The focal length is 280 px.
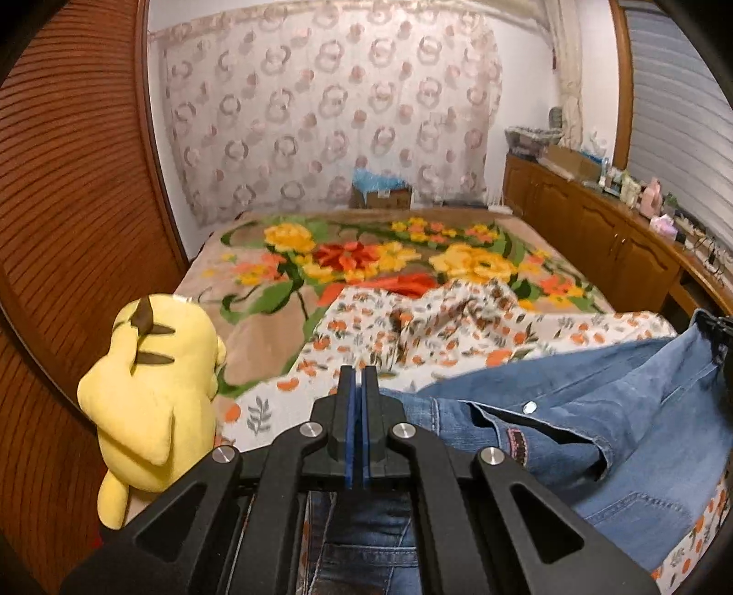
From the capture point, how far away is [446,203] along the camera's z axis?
1815 millimetres

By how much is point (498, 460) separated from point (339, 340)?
56.2 cm

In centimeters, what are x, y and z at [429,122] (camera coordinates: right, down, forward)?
(46.4, -120.4, 153.1)

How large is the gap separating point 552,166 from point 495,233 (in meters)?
0.878

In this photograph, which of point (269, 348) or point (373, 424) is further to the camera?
point (269, 348)

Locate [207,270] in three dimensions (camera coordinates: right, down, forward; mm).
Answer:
(-486, -117, 824)

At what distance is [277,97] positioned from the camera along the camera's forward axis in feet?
4.313

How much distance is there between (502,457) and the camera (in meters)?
0.062

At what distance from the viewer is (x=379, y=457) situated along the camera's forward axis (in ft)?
0.232

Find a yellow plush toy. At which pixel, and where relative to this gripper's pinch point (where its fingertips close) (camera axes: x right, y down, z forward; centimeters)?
[151, 385], offset (-32.3, 8.9, 21.6)

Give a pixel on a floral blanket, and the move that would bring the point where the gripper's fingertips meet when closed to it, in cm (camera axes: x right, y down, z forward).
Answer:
(367,256), offset (3.1, -20.0, 80.9)

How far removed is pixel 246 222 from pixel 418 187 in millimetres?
1231

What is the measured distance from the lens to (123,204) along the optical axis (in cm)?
55.9

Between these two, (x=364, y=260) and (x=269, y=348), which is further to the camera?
(x=364, y=260)

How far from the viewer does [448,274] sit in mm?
851

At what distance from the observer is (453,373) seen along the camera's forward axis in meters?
0.240

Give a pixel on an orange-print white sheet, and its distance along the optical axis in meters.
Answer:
[412, 330], 0.582 meters

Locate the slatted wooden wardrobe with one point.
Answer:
[69, 183]

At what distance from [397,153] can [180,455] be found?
1.893 meters

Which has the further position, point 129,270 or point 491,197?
point 491,197

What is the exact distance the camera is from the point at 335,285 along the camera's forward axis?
2.633 ft
